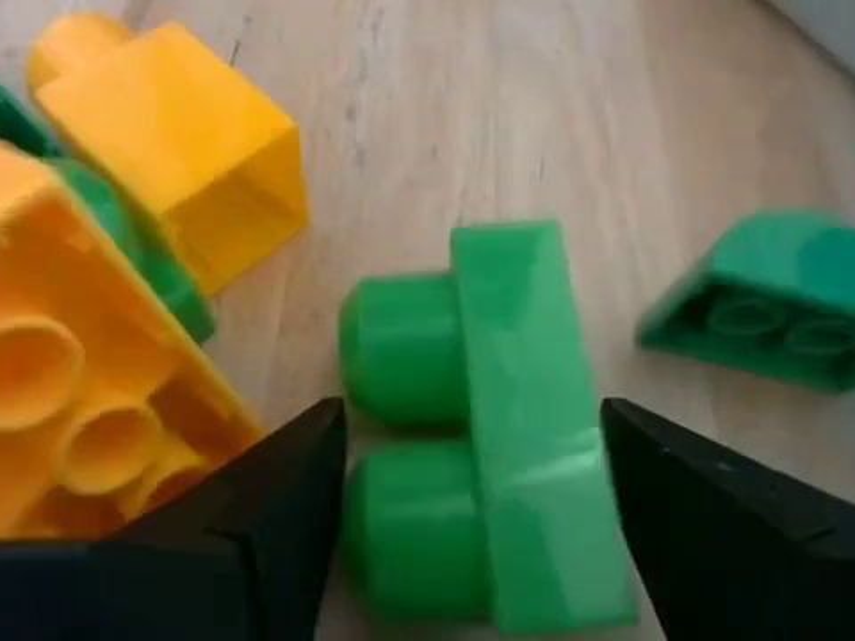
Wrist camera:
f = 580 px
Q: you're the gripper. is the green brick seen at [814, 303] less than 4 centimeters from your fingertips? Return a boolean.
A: false
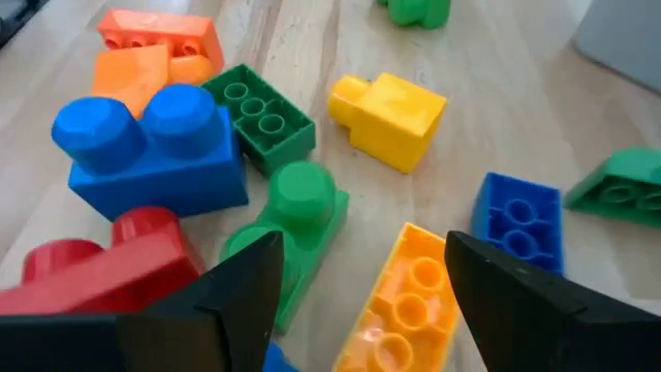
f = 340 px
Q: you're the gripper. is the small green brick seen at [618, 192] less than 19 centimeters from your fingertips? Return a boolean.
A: true
